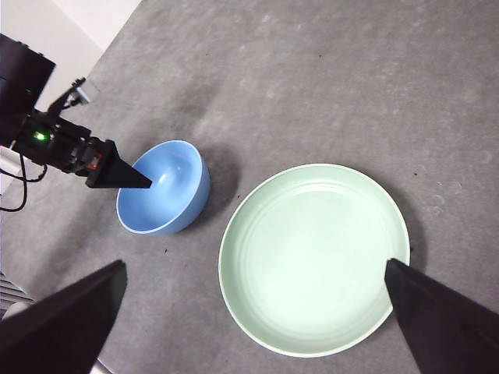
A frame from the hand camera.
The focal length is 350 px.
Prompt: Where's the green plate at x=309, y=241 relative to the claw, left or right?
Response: right

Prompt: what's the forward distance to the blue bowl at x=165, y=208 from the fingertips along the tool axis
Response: 34.3 cm

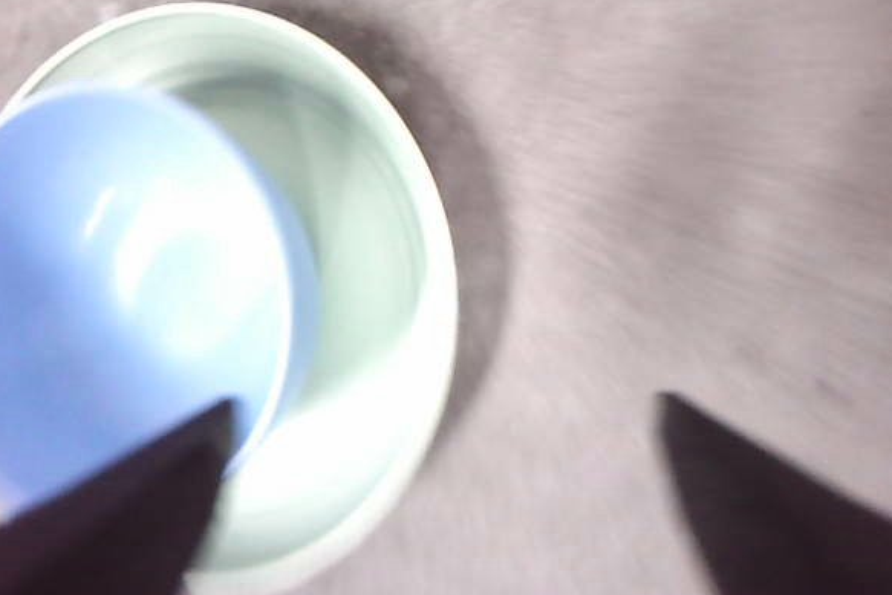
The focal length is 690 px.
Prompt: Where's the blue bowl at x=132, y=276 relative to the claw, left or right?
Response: left

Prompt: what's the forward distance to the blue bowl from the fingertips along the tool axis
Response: 11.9 cm

